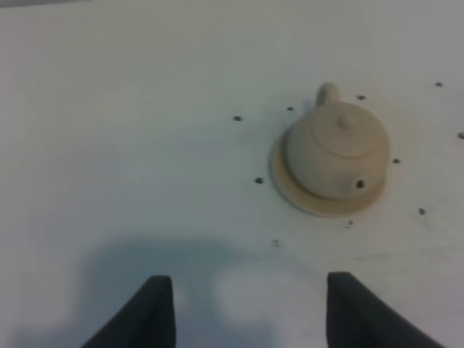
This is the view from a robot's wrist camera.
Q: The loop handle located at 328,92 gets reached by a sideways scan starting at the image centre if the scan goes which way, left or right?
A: right
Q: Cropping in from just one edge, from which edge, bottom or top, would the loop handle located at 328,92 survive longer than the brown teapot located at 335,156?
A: bottom
